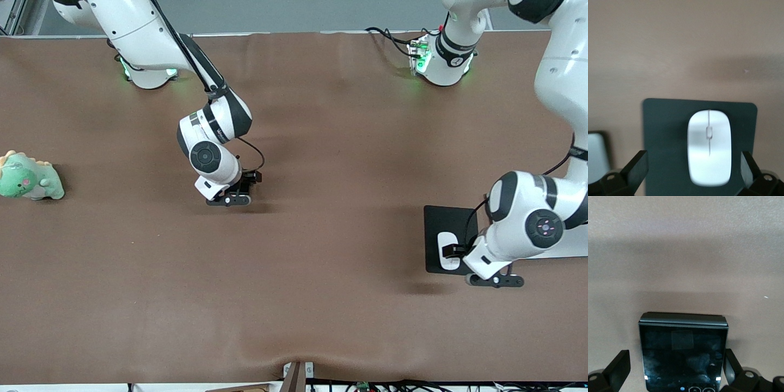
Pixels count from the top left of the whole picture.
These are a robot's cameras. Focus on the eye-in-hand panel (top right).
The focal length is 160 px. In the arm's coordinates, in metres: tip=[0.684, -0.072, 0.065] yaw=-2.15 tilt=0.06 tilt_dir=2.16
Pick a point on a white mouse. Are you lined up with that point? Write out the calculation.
White mouse: at (708, 153)
Spot straight below the gripper: (697, 141)
Error right in the picture ≈ 0.015 m
Error up in the picture ≈ -0.017 m
Picture right, in the arm's axes = (cos(yaw), sin(yaw)) = (cos(-2.15), sin(-2.15)) = (-0.547, -0.837)
Picture up, in the arm's axes = (-sin(yaw), cos(yaw)) = (0.837, -0.547)
Move = error right × picture right + error up × picture up = 0.015 × (-0.547, -0.837) + (-0.017) × (0.837, -0.547) = (-0.022, -0.003) m
Goal = tip + move = (0.684, -0.072) + (-0.022, -0.003) = (0.662, -0.075) m
Distance to move = √((-0.022)² + (-0.003)²) = 0.022 m
Lined up (within 0.02 m)? 0.022 ≥ 0.02, so no
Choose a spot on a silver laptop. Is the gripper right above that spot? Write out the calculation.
Silver laptop: at (589, 156)
Spot straight below the gripper: (697, 141)
Error right in the picture ≈ -0.160 m
Error up in the picture ≈ -0.027 m
Picture right, in the arm's axes = (cos(yaw), sin(yaw)) = (cos(-2.15), sin(-2.15)) = (-0.547, -0.837)
Picture up, in the arm's axes = (-sin(yaw), cos(yaw)) = (0.837, -0.547)
Move = error right × picture right + error up × picture up = -0.160 × (-0.547, -0.837) + (-0.027) × (0.837, -0.547) = (0.065, 0.149) m
Goal = tip + move = (0.684, -0.072) + (0.065, 0.149) = (0.749, 0.077) m
Distance to move = √(0.065² + 0.149²) = 0.163 m
Lined up (within 0.02 m)? 0.163 ≥ 0.02, so no
